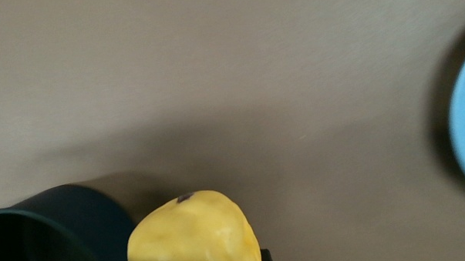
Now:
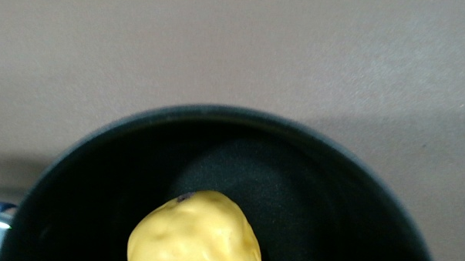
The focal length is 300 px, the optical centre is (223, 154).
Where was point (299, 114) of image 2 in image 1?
[94, 173]
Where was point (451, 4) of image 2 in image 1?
[155, 102]
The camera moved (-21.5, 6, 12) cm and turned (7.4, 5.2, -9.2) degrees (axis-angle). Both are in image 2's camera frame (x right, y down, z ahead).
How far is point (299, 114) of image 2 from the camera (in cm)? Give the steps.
Match in image 1: (94, 173)
Lens distortion: small
With the camera's turn undone = (94, 173) rotated by (-7.4, -5.2, 9.2) degrees = (54, 190)
Shift in x = 54 − 299 = -245 px
Pixels from centre = 54 − 223 = -169 px
Depth = (focal length × move right − pixels from centre × move ahead) ÷ shift = (300 × (-21.5) − (-169) × 12) ÷ (-245) = (-6450 − (-2028)) ÷ (-245) = -4422 ÷ (-245) = 18.0 cm
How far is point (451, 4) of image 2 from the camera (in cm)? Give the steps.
Match in image 1: (155, 102)
Lens distortion: small
With the camera's turn undone = (155, 102) rotated by (-7.4, -5.2, 9.2) degrees = (133, 128)
Shift in x = 133 − 451 = -318 px
Pixels from centre = 133 − 223 = -90 px
Depth = (focal length × move right − pixels from centre × move ahead) ÷ shift = (300 × (-21.5) − (-90) × 12) ÷ (-318) = (-6450 − (-1080)) ÷ (-318) = -5370 ÷ (-318) = 16.9 cm
